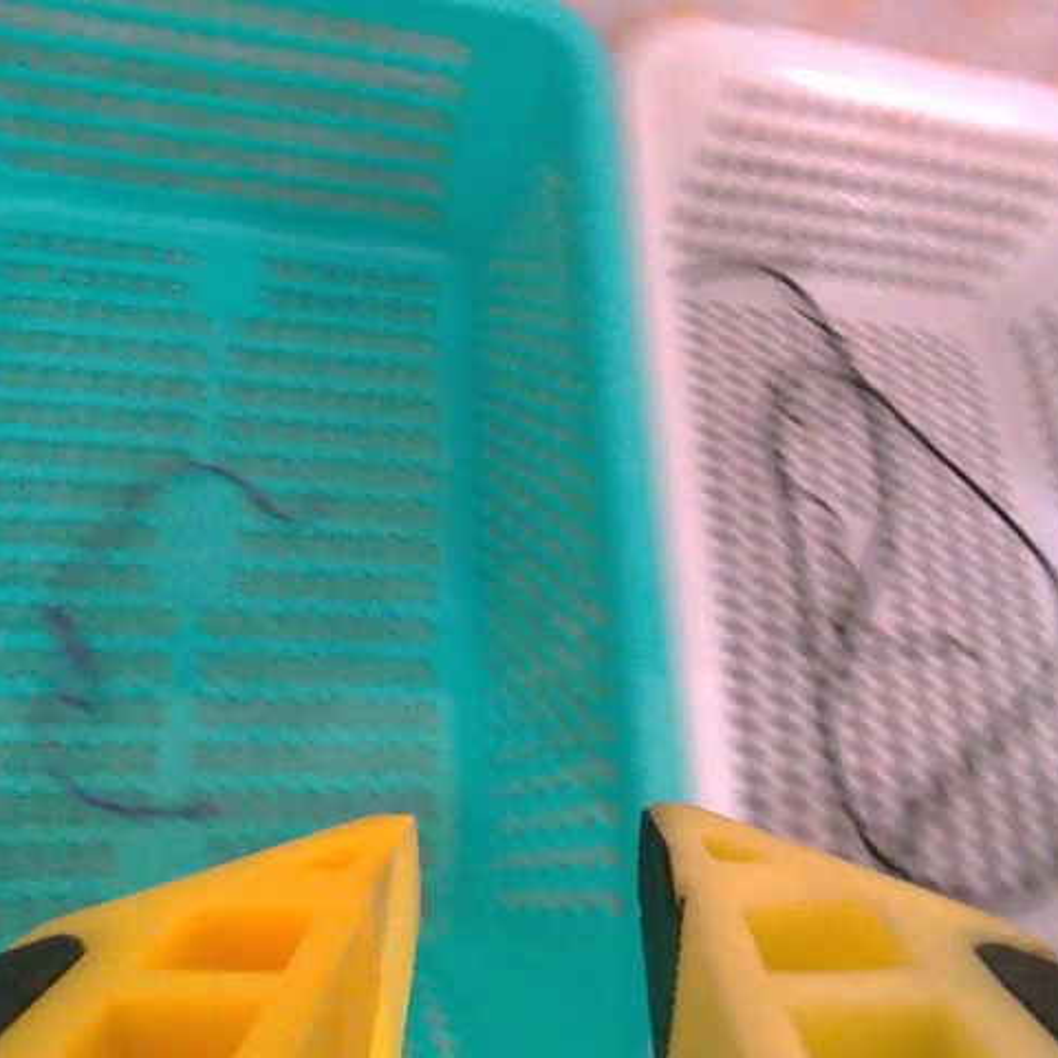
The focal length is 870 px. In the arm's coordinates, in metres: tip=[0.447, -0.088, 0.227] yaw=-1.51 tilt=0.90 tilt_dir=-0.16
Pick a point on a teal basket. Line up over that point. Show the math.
Teal basket: pixel (239, 519)
Spot straight below the gripper: (358, 893)
Gap right in the image ≈ -0.052 m
Gap up in the image ≈ 0.124 m
Image right, in the arm's axes = (cos(yaw), sin(yaw)) = (cos(-1.51), sin(-1.51)) = (0.061, -0.998)
Image up, in the arm's axes = (-sin(yaw), cos(yaw)) = (0.998, 0.061)
Move = gap right × image right + gap up × image up = -0.052 × (0.061, -0.998) + 0.124 × (0.998, 0.061) = (0.121, 0.059) m
New position = tip + move = (0.447, -0.088) + (0.121, 0.059) = (0.568, -0.029) m
Distance to move = √(0.121² + 0.059²) = 0.135 m
Lined up before moving (within 0.02 m)? 0.135 ≥ 0.02, so no
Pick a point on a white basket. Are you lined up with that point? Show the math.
White basket: pixel (1012, 243)
Spot straight below the gripper: (358, 893)
Gap right in the image ≈ 0.275 m
Gap up in the image ≈ 0.277 m
Image right, in the arm's axes = (cos(yaw), sin(yaw)) = (cos(-1.51), sin(-1.51)) = (0.061, -0.998)
Image up, in the arm's axes = (-sin(yaw), cos(yaw)) = (0.998, 0.061)
Move = gap right × image right + gap up × image up = 0.275 × (0.061, -0.998) + 0.277 × (0.998, 0.061) = (0.293, -0.258) m
New position = tip + move = (0.447, -0.088) + (0.293, -0.258) = (0.740, -0.346) m
Distance to move = √(0.293² + (-0.258)²) = 0.390 m
Lined up (within 0.02 m)? 0.390 ≥ 0.02, so no
